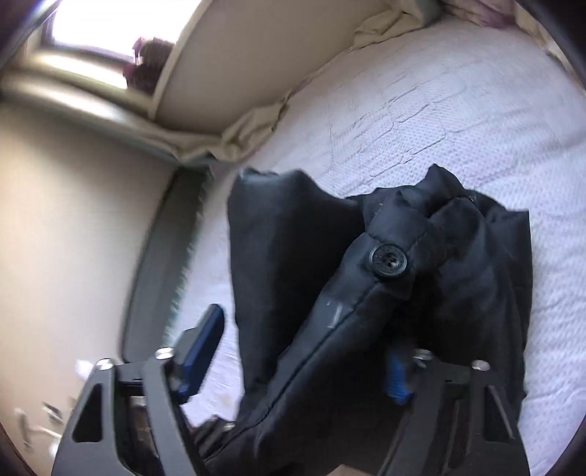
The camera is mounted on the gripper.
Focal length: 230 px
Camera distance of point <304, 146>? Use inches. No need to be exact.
19 inches.
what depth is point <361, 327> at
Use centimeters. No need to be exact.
7 centimeters.
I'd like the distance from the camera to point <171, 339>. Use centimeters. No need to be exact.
83 centimeters.
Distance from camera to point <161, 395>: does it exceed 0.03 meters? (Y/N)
Y.
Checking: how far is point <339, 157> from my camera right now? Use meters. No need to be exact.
0.38 meters.
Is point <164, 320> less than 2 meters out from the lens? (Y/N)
Y.
